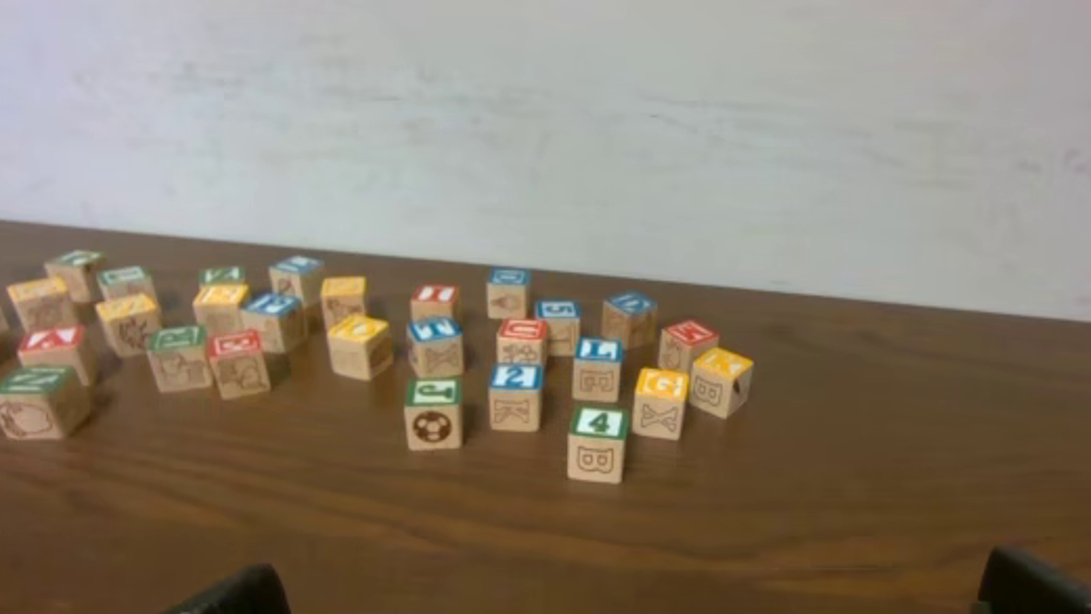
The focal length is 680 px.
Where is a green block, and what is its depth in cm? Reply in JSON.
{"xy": [595, 422], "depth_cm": 37.5}
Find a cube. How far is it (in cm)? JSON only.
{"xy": [36, 399], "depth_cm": 36.1}
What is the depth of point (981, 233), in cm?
58.2
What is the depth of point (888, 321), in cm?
58.8
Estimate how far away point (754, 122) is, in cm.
55.1
